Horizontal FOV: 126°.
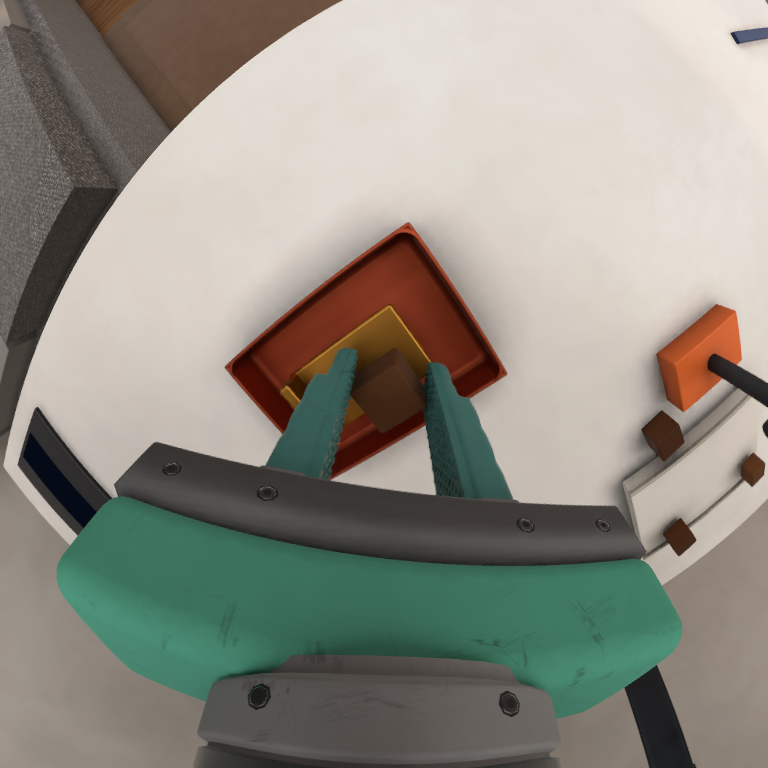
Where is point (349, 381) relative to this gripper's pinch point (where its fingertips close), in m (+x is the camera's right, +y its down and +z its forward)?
(-0.020, 0.005, -0.044)

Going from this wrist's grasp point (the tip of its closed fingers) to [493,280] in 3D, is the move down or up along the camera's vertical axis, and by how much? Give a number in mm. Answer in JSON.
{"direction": "up", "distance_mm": 70}

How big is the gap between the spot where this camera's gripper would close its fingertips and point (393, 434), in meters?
0.067

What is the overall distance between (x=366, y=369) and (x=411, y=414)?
37 millimetres

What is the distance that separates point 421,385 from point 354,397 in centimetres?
4.3

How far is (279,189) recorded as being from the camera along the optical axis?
0.219 metres

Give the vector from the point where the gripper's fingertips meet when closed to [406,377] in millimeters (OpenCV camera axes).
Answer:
(8, 3, -31)

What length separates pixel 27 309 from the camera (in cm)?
53.3

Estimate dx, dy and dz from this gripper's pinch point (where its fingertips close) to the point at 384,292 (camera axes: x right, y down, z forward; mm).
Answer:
(-3, -60, 37)

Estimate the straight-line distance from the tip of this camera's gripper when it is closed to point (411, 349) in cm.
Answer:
2.3

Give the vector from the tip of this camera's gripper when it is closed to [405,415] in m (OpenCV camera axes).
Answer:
(0.008, 0.023, -0.023)

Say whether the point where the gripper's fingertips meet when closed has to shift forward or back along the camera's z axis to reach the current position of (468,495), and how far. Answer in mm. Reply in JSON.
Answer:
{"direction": "back", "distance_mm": 111}

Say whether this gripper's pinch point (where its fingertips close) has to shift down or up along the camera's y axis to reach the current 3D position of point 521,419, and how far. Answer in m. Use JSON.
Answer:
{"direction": "down", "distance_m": 0.037}

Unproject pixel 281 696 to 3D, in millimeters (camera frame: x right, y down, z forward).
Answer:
(-13, 38, 30)

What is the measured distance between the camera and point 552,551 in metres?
0.065

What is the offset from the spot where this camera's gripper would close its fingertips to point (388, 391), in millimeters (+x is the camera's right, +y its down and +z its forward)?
(-1, 10, -29)

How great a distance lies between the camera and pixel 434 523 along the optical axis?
7.0 centimetres

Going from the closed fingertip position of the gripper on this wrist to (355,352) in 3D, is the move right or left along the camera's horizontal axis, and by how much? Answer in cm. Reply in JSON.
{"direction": "left", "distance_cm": 2.0}

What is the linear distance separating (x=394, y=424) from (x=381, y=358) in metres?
0.038

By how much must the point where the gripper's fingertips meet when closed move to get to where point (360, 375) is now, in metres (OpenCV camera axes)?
(-0.017, 0.001, -0.013)
